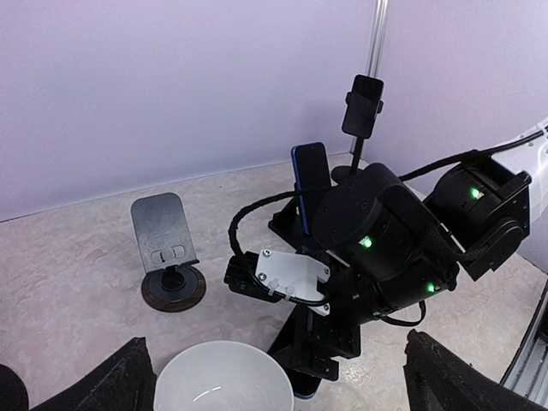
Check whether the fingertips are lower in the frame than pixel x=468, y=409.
No.

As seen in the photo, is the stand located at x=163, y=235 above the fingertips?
Yes.

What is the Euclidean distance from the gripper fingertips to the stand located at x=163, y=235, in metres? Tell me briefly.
Roughly 0.301 m.

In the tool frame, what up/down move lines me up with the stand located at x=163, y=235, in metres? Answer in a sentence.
You'd move 0.105 m down.

